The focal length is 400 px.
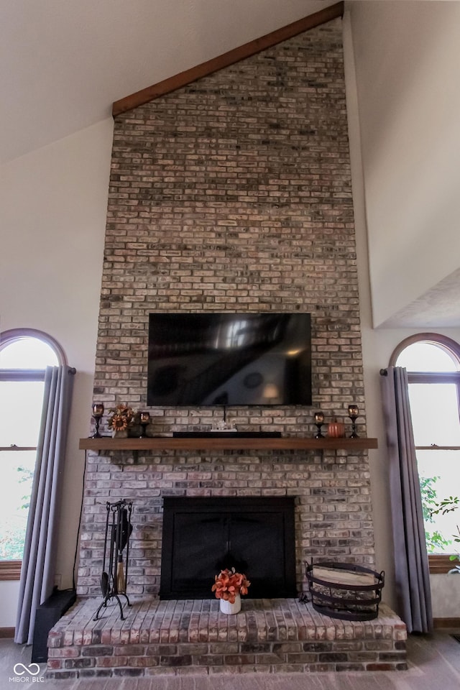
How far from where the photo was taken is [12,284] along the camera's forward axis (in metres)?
3.64

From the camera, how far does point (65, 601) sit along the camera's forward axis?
115 inches

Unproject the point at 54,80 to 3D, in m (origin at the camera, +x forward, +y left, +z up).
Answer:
(3.52, 1.56, 2.35)

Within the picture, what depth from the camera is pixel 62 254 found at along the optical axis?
3762 mm

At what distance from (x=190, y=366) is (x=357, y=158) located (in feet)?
9.17

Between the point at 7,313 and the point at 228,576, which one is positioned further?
the point at 7,313

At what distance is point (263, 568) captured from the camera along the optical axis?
319cm

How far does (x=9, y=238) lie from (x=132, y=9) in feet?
7.40

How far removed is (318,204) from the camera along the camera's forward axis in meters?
3.94

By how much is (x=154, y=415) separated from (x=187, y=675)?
1816 millimetres

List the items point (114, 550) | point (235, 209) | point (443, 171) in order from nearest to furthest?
1. point (443, 171)
2. point (114, 550)
3. point (235, 209)

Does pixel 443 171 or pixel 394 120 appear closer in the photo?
pixel 443 171

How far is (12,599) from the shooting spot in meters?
3.20

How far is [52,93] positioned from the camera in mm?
3592

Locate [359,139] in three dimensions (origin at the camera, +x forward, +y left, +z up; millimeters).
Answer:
(4199, -1374, 2173)

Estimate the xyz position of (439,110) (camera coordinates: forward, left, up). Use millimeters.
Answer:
(2699, -1426, 1597)

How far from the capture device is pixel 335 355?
3639 millimetres

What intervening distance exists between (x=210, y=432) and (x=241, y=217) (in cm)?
207

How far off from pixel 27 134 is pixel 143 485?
3395mm

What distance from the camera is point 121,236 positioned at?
12.4 ft

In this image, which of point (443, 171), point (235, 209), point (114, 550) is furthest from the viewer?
point (235, 209)

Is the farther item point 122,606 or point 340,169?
point 340,169

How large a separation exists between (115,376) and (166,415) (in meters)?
0.58
